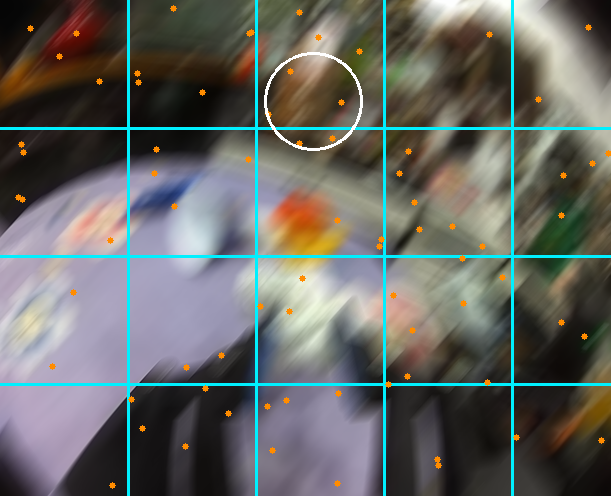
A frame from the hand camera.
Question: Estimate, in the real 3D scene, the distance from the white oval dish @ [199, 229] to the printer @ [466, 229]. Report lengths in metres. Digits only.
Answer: 0.771

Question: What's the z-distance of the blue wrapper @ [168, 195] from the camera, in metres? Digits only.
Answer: 0.312

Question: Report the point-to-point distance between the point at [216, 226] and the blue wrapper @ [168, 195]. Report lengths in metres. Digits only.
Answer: 0.153

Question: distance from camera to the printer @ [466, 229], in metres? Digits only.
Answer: 0.648

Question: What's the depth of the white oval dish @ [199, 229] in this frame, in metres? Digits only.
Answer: 0.257

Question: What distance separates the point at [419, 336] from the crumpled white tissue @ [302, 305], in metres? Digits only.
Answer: 0.226

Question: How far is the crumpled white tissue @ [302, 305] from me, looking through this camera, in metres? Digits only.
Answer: 0.120

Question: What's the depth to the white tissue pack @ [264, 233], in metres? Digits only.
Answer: 0.294

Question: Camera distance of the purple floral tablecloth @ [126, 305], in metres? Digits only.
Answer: 0.189

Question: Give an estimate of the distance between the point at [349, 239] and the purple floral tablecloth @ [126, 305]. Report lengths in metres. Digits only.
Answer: 0.357

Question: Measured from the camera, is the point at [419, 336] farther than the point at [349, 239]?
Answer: No

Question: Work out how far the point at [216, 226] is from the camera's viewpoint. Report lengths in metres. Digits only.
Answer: 0.239

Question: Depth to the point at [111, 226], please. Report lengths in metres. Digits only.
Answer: 0.267

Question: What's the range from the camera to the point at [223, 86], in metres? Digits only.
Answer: 1.065

